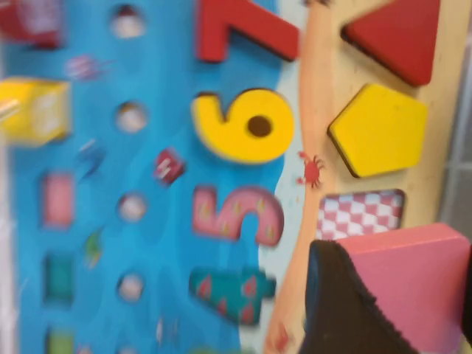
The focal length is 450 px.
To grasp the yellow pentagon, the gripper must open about 35 mm.
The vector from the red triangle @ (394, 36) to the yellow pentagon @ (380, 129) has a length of 33 mm.
